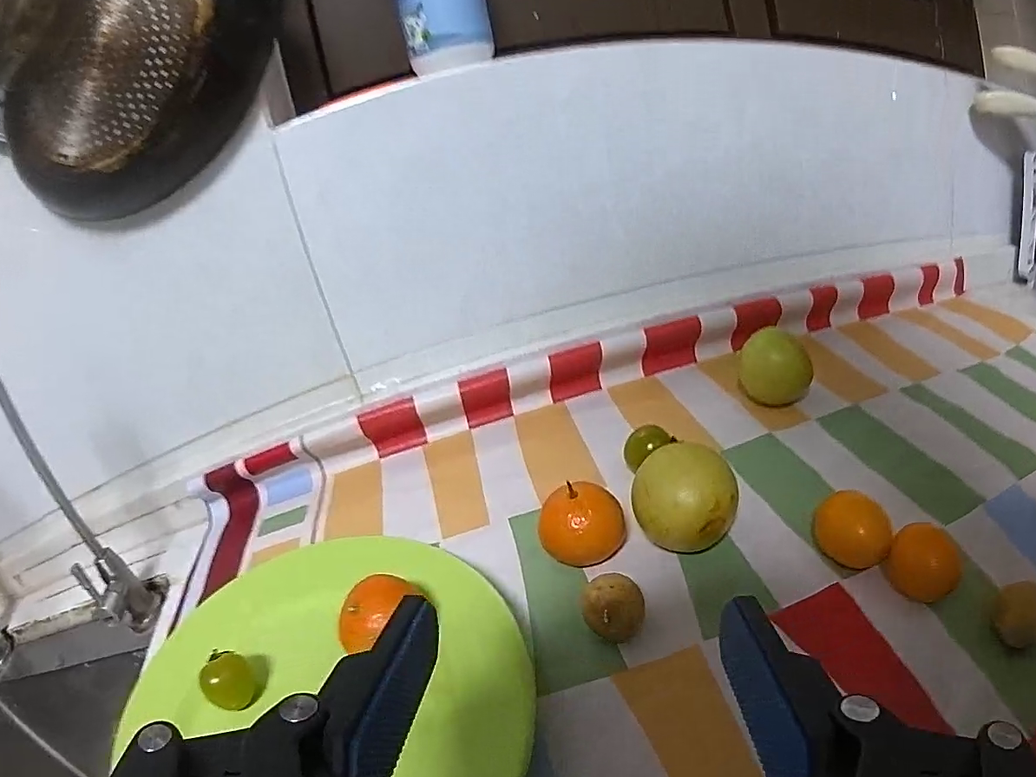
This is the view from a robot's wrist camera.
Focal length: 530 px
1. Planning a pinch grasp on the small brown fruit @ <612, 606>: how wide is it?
That'd be about 2.9 cm.
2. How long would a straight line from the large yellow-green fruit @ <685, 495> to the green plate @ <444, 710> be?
Around 13.2 cm.
